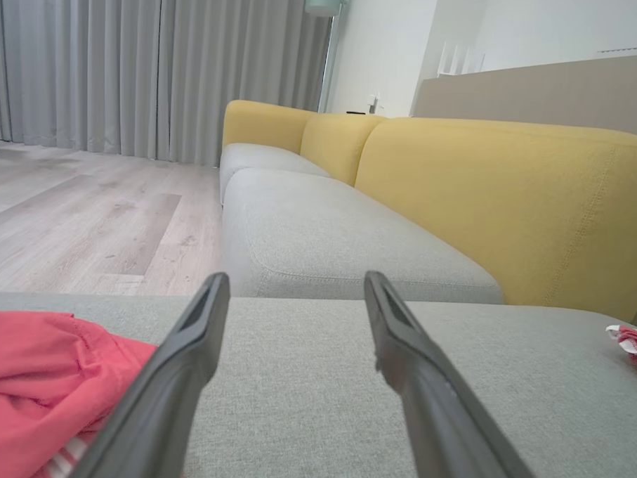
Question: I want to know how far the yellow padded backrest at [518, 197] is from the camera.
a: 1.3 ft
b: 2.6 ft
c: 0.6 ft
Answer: b

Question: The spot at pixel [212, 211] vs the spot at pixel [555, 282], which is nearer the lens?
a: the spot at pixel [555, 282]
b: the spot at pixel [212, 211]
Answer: a

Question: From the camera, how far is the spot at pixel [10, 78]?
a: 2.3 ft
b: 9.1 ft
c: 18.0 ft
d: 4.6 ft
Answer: b

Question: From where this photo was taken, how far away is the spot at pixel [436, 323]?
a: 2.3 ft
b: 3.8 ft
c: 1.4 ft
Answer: c

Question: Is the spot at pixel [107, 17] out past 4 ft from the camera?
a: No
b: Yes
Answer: b

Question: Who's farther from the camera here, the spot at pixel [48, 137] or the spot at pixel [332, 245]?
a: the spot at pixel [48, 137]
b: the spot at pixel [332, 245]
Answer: a

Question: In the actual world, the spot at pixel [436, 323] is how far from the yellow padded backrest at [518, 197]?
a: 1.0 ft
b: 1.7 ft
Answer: b

